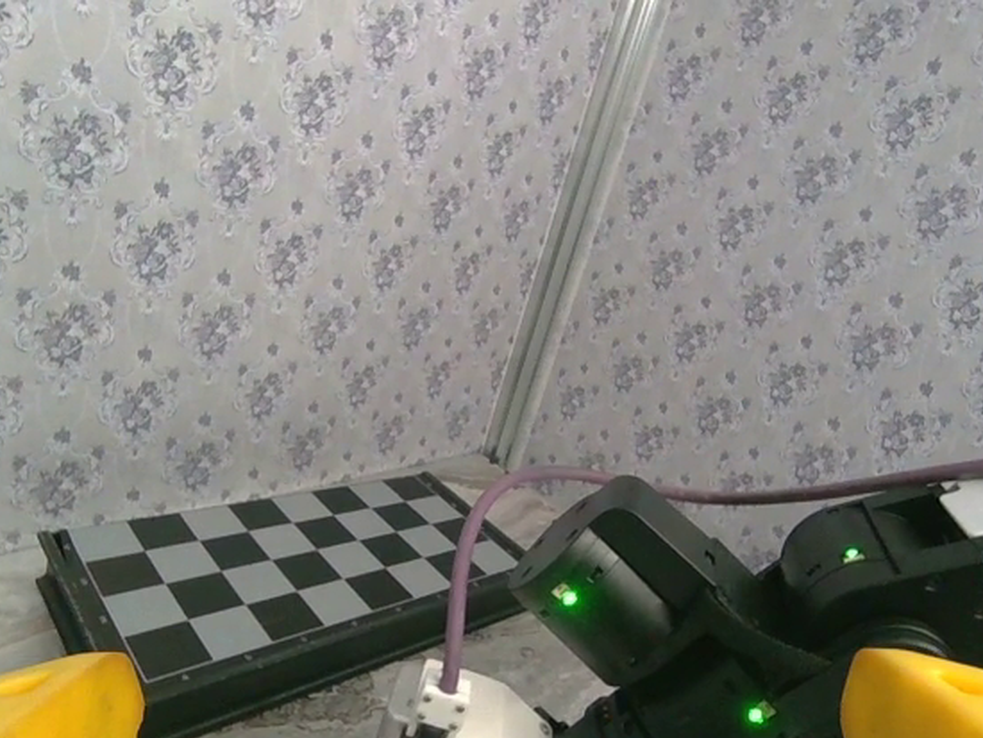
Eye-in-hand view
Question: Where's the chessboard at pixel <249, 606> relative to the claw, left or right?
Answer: left

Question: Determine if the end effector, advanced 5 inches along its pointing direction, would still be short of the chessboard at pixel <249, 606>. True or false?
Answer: true

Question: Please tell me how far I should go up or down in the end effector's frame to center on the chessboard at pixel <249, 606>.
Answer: down: 9.6 inches

